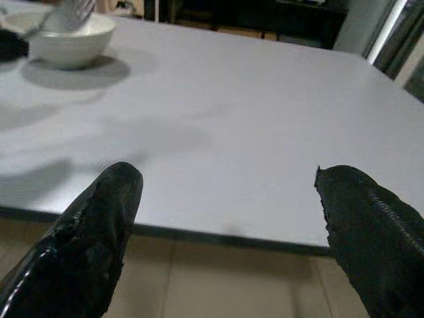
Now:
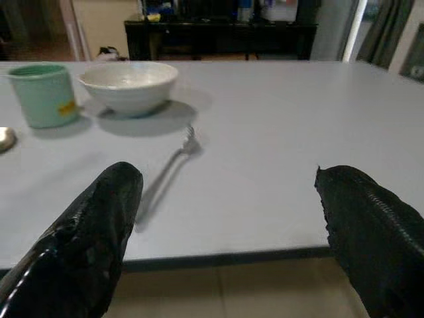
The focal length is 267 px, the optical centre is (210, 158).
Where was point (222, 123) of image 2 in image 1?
[141, 89]
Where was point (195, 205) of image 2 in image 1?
[43, 154]
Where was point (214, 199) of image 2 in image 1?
[65, 152]
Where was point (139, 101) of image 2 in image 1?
[63, 53]
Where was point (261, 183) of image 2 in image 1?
[122, 147]
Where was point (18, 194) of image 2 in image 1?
out of view
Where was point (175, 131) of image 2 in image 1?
[89, 88]
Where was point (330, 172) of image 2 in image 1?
on the gripper
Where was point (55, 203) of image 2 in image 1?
out of view
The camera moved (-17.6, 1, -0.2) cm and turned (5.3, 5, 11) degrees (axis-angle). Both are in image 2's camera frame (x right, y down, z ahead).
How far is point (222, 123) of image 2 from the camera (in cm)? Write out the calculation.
Same point in image 1: (141, 89)
Lens distortion: small
Without the rotation = (141, 89) rotated by (-5.3, -5, -11) degrees = (107, 130)
Disparity in x = 107 - 222 = -115 px
Pixels from centre = 107 - 210 = -103 px
Depth = (focal length * move right - pixels from centre * move ahead) / disparity = (267 * (-17.6) - (-103) * (-0.2)) / (-115) = (-4699.2 - 20.6) / (-115) = -4719.8 / (-115) = 41.0 cm
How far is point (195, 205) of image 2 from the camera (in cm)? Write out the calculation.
Same point in image 1: (43, 154)
Lens distortion: small
Without the rotation = (43, 154) rotated by (-5.3, -5, -11) degrees = (12, 216)
Disparity in x = 12 - 195 = -183 px
Pixels from centre = 12 - 210 = -198 px
Depth = (focal length * move right - pixels from centre * move ahead) / disparity = (267 * (-17.6) - (-198) * (-0.2)) / (-183) = (-4699.2 - 39.6) / (-183) = -4738.8 / (-183) = 25.9 cm
